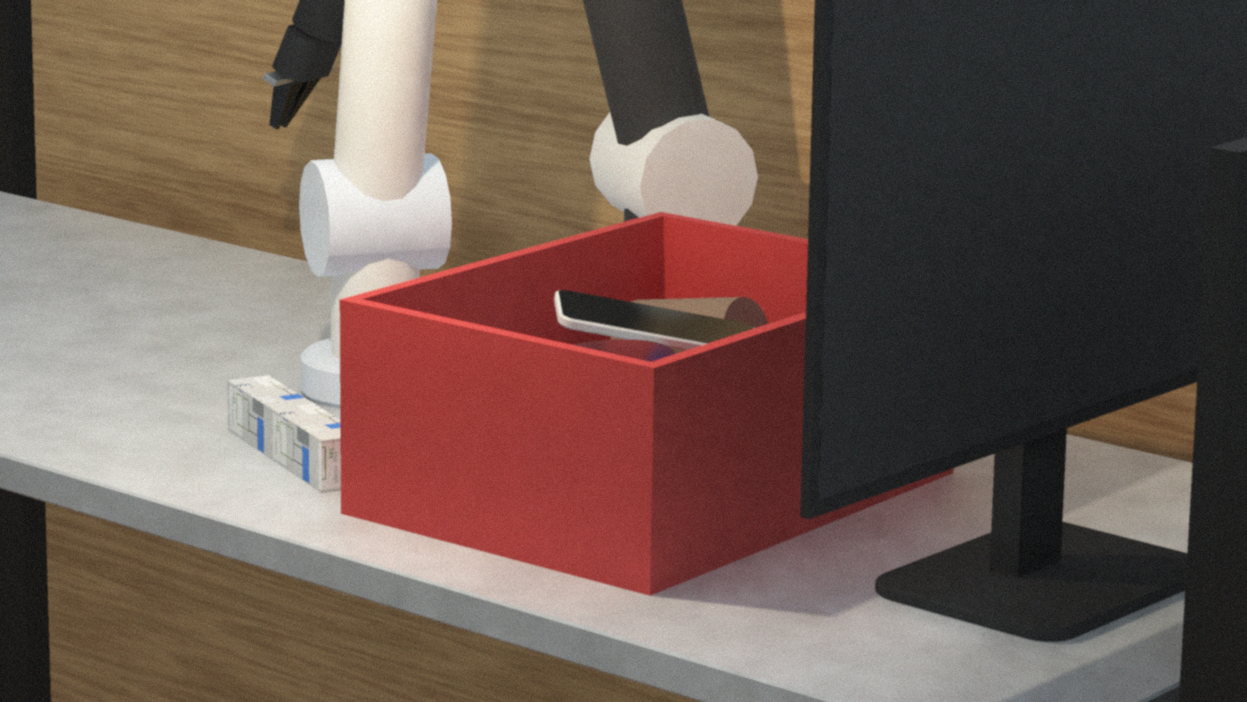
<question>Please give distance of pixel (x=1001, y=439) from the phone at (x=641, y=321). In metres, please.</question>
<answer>0.35 meters.</answer>
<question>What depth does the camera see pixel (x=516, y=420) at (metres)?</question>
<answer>2.64 meters.</answer>
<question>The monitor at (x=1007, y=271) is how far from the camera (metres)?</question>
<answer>2.52 meters.</answer>
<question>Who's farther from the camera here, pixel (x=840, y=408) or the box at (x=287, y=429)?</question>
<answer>The box at (x=287, y=429).</answer>
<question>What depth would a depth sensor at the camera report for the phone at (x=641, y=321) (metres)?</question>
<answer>2.78 meters.</answer>
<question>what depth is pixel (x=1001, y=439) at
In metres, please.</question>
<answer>2.55 meters.</answer>
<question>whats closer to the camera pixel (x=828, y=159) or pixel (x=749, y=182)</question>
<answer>Pixel (x=828, y=159).</answer>
